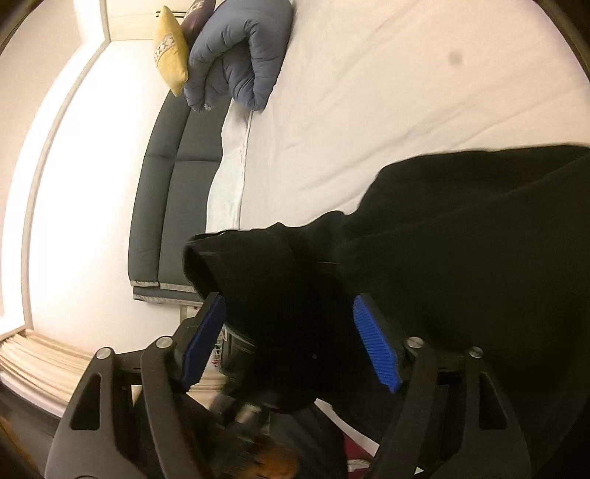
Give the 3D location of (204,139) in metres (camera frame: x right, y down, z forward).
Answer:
(-0.743, -0.865, 1.652)

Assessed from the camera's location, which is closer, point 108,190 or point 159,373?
point 159,373

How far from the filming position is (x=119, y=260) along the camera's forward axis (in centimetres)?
136.1

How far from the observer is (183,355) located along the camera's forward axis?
6.7 cm

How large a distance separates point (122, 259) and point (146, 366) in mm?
1812

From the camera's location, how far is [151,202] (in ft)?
4.740

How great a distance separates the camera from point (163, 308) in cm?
150.4

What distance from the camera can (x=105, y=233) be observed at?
1309 millimetres

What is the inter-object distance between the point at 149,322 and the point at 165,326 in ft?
0.447

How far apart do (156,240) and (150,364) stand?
1.702 m

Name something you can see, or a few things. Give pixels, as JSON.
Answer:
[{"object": "yellow cushion", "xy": [169, 55]}, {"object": "dark grey headboard", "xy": [167, 192]}, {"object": "pants", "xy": [461, 251]}, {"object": "rolled blue-grey duvet", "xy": [239, 55]}]

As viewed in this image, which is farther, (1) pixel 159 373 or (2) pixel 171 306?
(2) pixel 171 306

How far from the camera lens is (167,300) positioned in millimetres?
1469

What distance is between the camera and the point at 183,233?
1576 mm

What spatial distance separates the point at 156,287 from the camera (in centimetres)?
144.3

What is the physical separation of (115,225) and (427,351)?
1.906 metres

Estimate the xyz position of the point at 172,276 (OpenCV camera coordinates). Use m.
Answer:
(-0.882, 0.244, 1.492)
